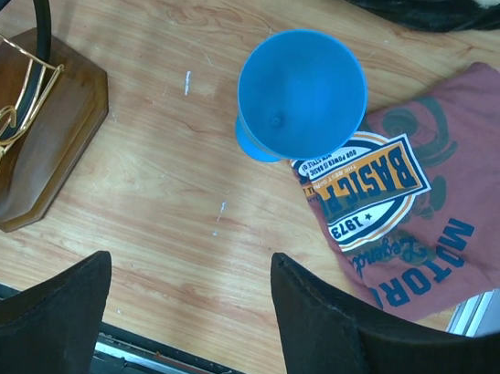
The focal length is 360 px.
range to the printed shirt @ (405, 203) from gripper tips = 30.3cm
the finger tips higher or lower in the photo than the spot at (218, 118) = lower
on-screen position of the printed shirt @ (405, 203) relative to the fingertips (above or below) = above
